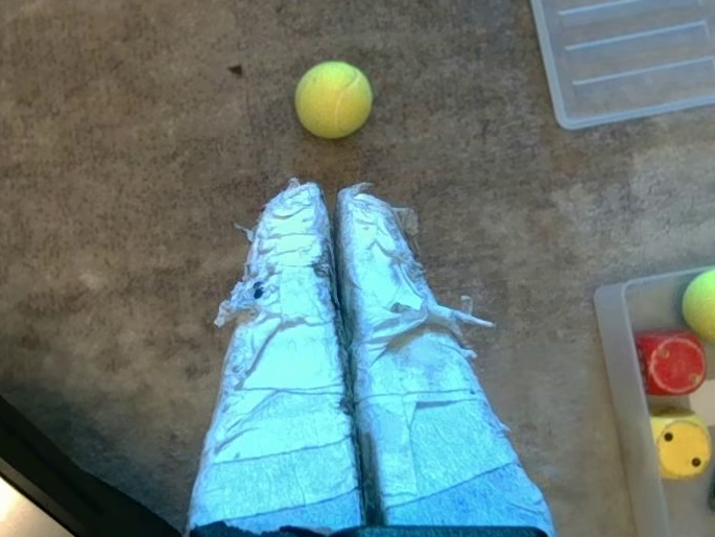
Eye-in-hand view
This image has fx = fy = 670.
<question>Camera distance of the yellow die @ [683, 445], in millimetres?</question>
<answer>approximately 612 millimetres</answer>
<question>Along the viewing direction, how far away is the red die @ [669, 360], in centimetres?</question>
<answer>approximately 61.2 centimetres</answer>
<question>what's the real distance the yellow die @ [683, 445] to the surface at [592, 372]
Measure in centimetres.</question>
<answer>approximately 9.1 centimetres</answer>
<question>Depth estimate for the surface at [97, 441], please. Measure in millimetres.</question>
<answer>approximately 614 millimetres</answer>
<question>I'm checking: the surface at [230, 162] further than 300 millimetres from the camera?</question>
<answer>yep</answer>
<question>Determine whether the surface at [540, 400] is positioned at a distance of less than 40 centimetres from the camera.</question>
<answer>nope</answer>
